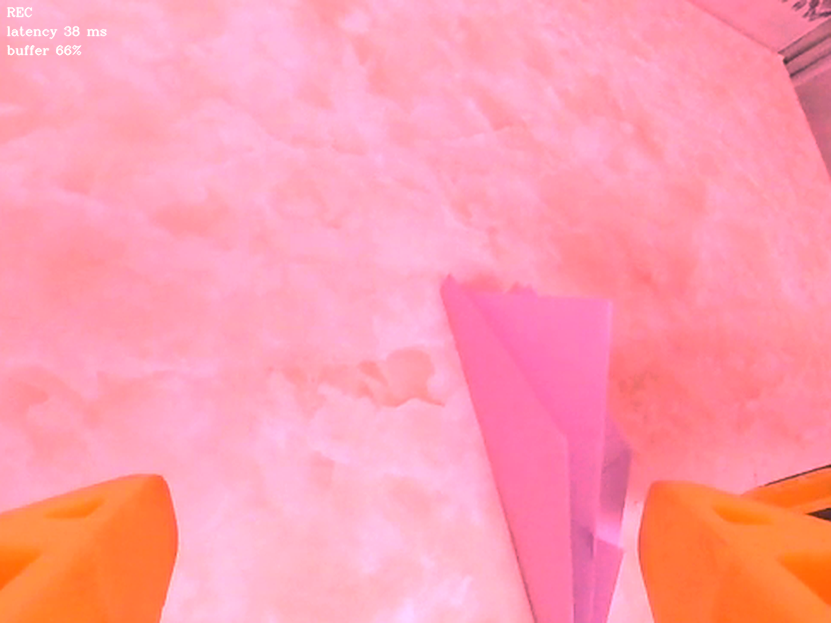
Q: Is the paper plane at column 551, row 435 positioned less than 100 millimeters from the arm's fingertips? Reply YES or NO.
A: NO
